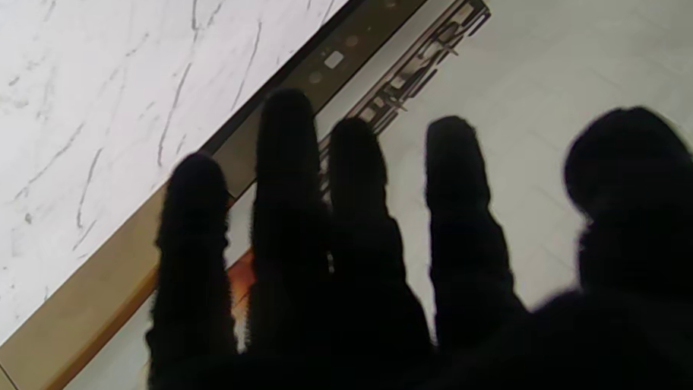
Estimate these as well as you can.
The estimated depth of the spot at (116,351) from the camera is 52.3 cm.
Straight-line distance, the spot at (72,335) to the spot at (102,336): 3.8 cm.
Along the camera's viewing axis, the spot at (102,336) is 52.1 cm out.
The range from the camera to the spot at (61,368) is 50.9 cm.
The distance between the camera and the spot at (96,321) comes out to 52.4 cm.
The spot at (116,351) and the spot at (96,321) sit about 4.7 cm from each other.
